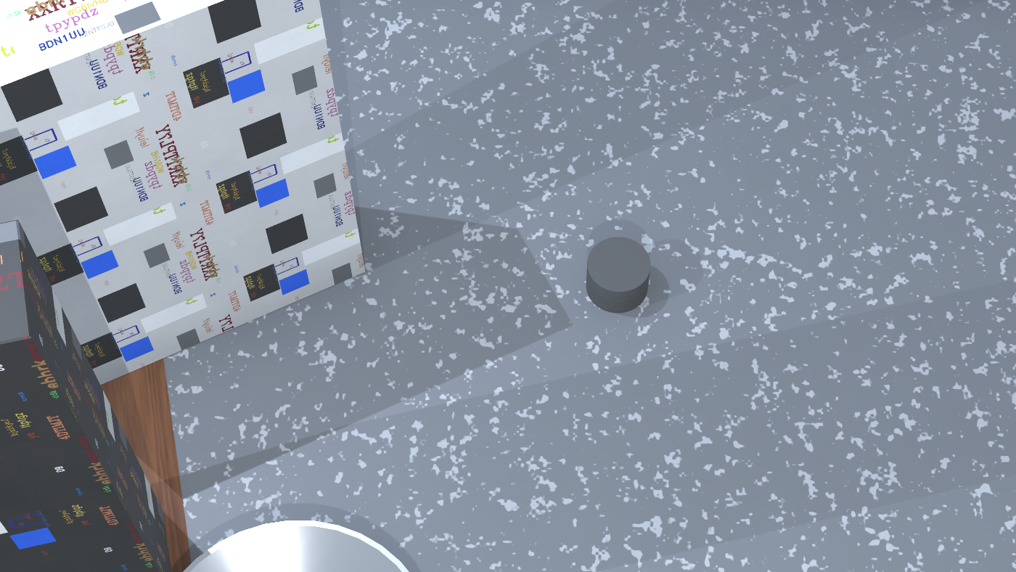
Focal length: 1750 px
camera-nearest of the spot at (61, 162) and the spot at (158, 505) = spot at (61, 162)
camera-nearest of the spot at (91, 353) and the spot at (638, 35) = spot at (91, 353)
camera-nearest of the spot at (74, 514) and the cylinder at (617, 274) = spot at (74, 514)
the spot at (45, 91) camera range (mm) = 779
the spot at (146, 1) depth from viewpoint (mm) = 784
